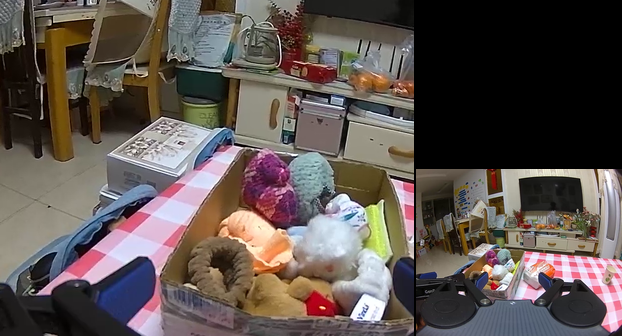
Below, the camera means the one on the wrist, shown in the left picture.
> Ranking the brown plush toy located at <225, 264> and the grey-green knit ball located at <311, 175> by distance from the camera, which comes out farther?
That would be the grey-green knit ball.
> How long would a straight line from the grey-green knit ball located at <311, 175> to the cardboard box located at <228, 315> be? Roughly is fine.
approx 23 cm
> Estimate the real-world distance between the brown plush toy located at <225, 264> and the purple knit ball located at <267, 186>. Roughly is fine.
About 10 cm apart.
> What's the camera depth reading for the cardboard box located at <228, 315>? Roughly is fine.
Roughly 24 cm from the viewpoint.
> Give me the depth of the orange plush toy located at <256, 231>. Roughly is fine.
Maybe 39 cm.
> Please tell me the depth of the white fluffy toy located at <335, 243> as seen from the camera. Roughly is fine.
About 31 cm.
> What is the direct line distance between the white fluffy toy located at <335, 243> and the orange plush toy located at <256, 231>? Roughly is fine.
It's about 10 cm.
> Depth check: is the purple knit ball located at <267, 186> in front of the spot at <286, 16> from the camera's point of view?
yep
